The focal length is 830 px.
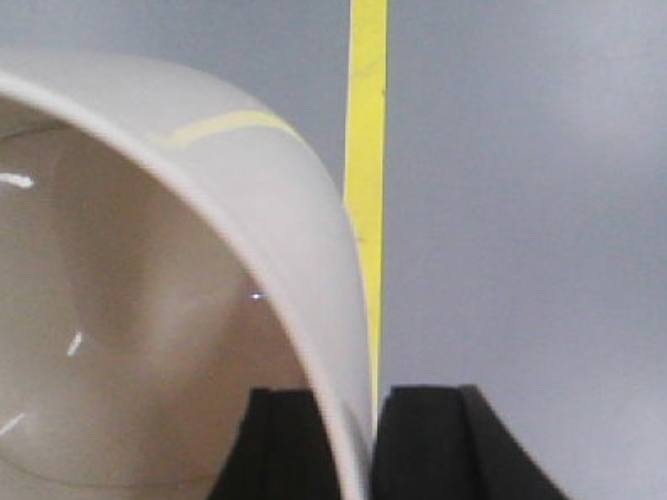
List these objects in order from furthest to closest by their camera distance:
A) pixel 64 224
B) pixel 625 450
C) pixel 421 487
pixel 625 450
pixel 64 224
pixel 421 487

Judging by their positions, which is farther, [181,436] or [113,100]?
[181,436]

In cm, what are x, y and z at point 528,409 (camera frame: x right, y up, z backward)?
(25.4, -20.9, -108.8)

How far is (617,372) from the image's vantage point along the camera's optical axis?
1.09m

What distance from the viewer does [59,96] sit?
9.2 centimetres

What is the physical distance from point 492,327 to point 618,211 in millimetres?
239

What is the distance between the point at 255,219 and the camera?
0.10 m

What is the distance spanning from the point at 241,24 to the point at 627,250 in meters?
0.68

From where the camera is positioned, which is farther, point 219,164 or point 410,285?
point 410,285

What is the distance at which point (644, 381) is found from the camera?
1080mm

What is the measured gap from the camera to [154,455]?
189 mm

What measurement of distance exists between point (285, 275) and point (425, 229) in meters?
1.08

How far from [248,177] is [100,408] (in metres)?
0.10

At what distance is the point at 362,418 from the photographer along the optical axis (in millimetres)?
103

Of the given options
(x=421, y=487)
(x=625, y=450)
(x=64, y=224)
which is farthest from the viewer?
(x=625, y=450)

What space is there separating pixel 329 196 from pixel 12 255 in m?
0.08

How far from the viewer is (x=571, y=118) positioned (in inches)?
46.59

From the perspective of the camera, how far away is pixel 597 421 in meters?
1.08

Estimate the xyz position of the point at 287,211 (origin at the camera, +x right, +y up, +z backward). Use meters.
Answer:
(-0.006, 0.005, -0.113)

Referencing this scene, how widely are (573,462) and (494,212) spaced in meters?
0.34

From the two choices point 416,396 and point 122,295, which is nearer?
point 416,396

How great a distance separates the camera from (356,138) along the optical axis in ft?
4.03

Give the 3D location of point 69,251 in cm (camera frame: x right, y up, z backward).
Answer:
(-5.7, 0.0, -18.5)
